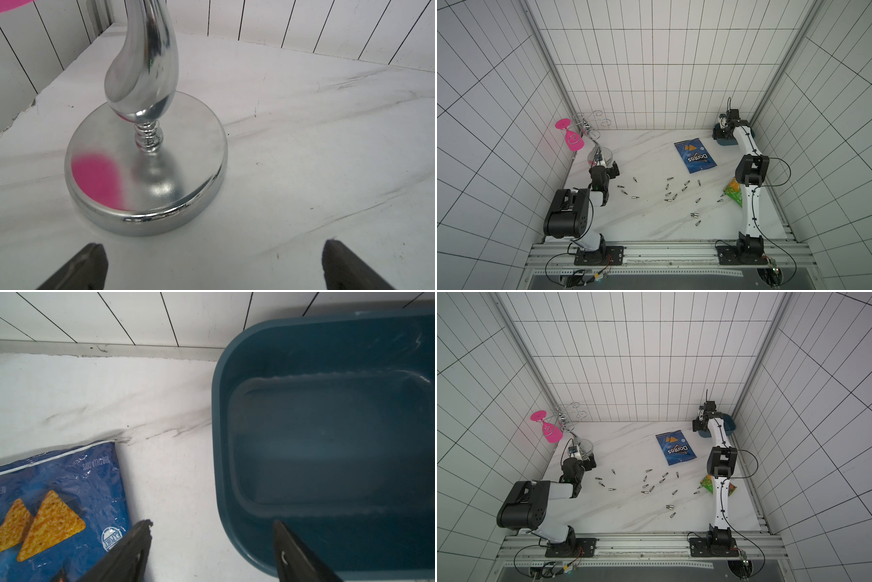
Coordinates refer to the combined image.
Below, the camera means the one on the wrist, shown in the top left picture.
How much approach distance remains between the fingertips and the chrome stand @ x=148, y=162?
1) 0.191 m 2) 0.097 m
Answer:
2)
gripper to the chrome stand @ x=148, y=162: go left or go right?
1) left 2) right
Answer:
1)
